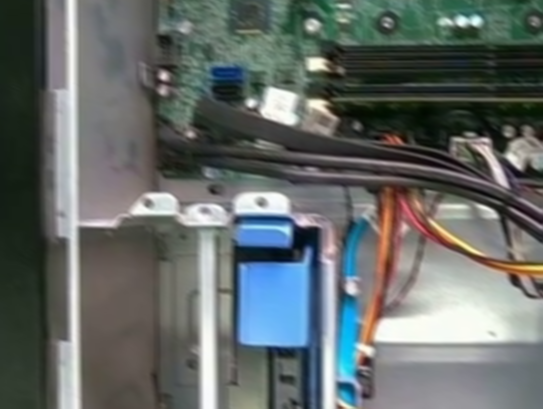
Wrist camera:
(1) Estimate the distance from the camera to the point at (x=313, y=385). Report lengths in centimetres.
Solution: 21.8 centimeters
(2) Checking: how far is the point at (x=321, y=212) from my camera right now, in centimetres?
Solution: 35.3 centimeters
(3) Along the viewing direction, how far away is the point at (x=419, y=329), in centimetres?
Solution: 35.7 centimeters
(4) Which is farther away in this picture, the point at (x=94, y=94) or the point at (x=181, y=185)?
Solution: The point at (x=181, y=185)
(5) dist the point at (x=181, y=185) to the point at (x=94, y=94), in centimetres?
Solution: 8.9 centimeters
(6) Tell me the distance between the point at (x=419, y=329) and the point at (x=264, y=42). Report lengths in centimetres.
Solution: 17.3 centimeters
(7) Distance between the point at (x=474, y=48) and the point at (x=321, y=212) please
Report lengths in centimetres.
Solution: 11.4 centimeters
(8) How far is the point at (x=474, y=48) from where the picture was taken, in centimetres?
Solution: 33.3 centimeters
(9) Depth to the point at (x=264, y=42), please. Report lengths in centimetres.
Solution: 35.4 centimeters
